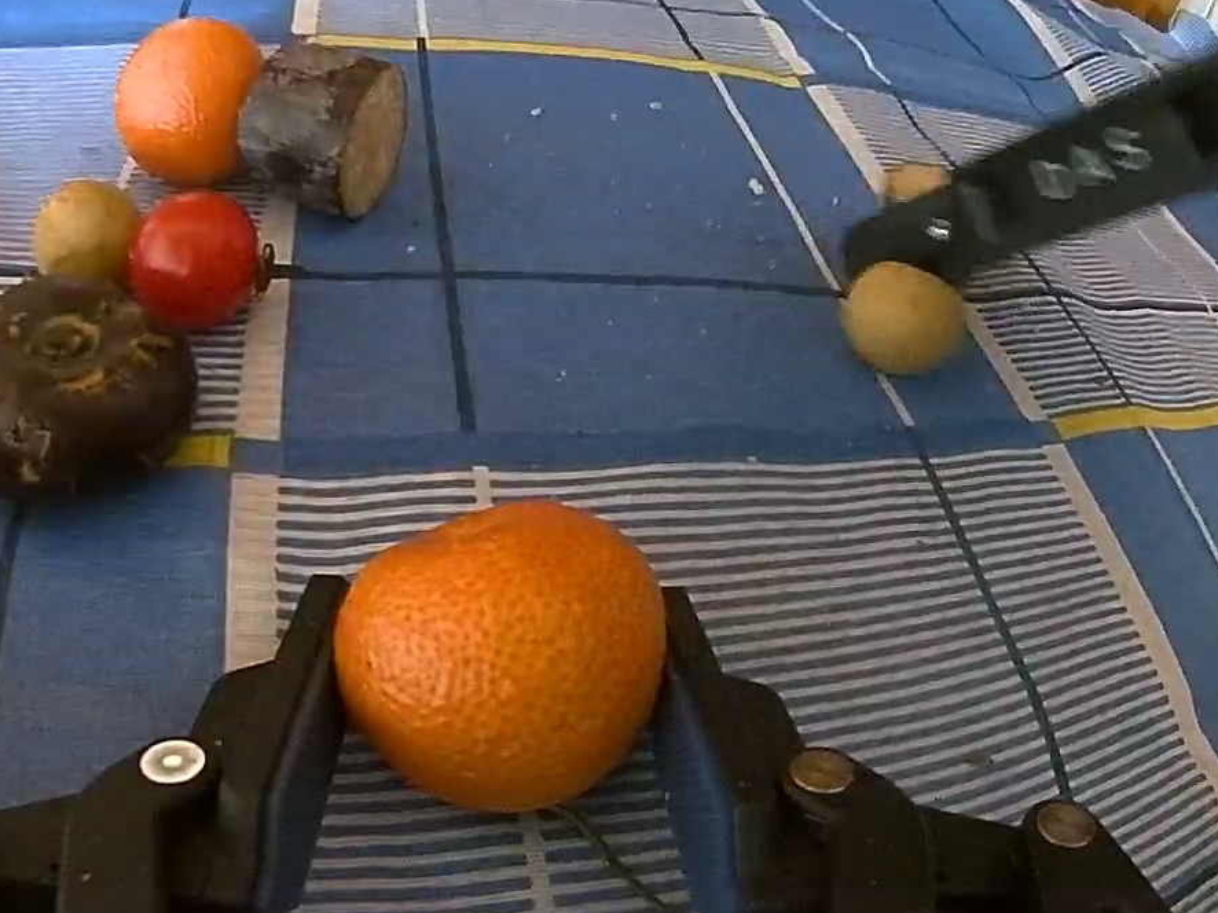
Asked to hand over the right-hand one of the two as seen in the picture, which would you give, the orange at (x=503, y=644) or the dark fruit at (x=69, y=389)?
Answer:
The orange
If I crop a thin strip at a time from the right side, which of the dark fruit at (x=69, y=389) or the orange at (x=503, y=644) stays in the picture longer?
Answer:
The dark fruit
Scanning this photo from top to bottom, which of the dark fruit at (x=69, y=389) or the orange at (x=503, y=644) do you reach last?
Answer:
The orange
